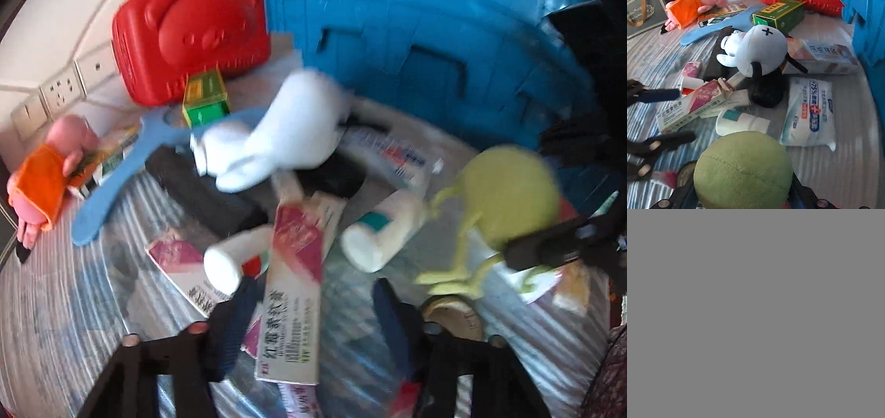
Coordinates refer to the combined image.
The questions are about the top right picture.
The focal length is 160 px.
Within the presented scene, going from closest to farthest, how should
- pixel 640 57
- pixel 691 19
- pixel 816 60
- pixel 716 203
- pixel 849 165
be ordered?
pixel 716 203 < pixel 849 165 < pixel 816 60 < pixel 640 57 < pixel 691 19

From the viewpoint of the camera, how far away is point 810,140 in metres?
0.170

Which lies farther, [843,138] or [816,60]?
[816,60]

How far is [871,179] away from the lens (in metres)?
0.141

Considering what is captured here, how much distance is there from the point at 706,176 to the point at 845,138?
0.177 m

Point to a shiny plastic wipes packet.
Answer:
[810,113]

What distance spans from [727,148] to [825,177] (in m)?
0.129

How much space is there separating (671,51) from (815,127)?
33.1cm

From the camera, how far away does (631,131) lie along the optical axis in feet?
0.682

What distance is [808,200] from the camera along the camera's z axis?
0.071 metres

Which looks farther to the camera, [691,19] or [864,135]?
[691,19]

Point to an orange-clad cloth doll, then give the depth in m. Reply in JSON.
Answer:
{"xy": [691, 8], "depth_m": 0.376}

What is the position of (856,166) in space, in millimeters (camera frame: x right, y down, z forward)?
(128, 70, 155)

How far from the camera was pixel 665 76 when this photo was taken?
0.265m

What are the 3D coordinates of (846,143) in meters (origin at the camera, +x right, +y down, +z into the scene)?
(0.119, 0.045, 0.173)

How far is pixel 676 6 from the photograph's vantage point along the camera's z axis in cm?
34.4

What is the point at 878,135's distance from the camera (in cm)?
17.3

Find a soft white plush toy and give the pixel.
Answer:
(762, 52)

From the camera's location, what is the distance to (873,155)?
0.523 feet

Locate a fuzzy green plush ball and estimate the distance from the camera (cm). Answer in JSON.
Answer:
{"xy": [744, 178], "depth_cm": 8.0}

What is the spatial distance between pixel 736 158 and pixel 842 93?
0.674 ft
